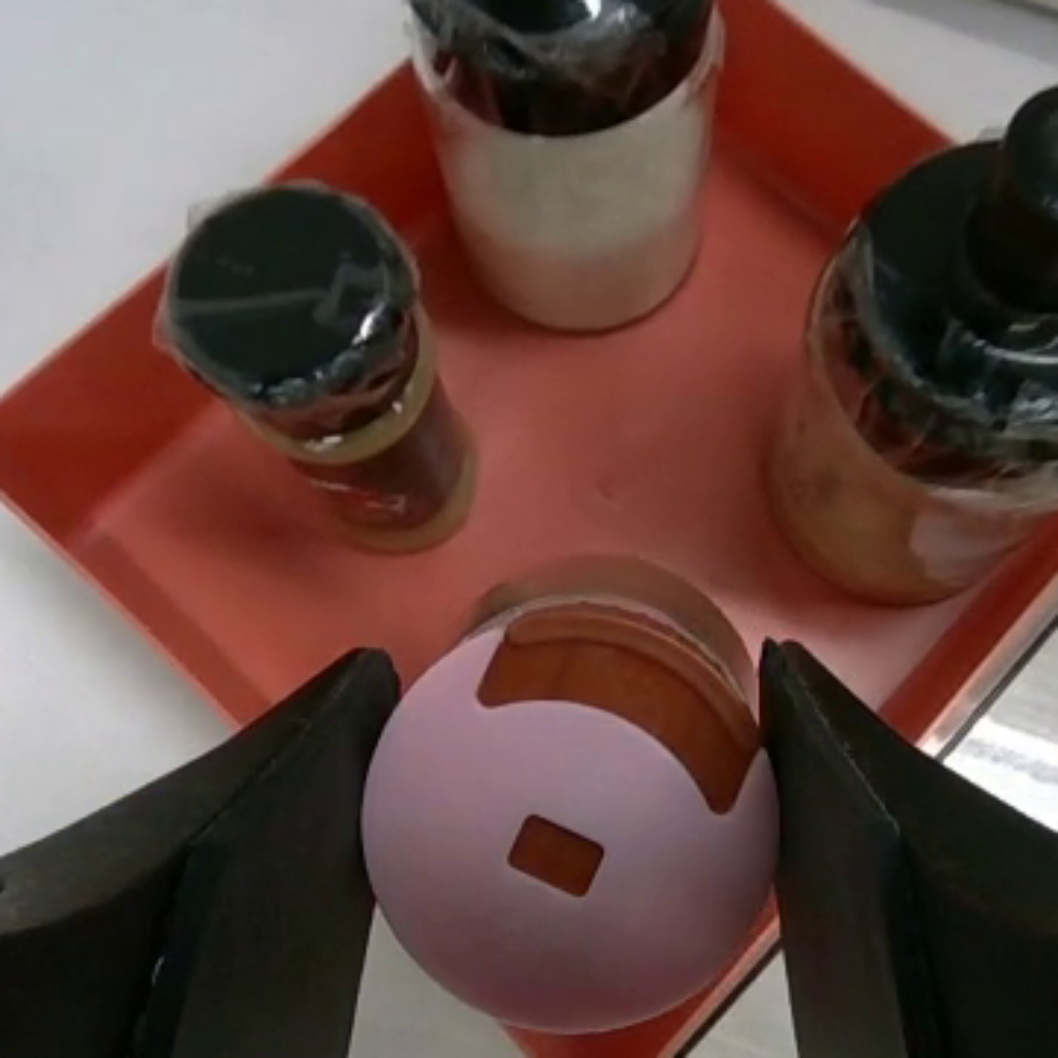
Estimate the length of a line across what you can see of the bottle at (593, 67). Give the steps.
True span: about 5.8 cm
Endpoints: (419, 77), (718, 60)
Span in pixels = sqrt((718 - 419)^2 + (77 - 60)^2) = 299 px
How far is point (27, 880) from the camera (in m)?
0.077
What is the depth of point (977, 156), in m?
0.192
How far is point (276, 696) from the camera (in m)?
0.277
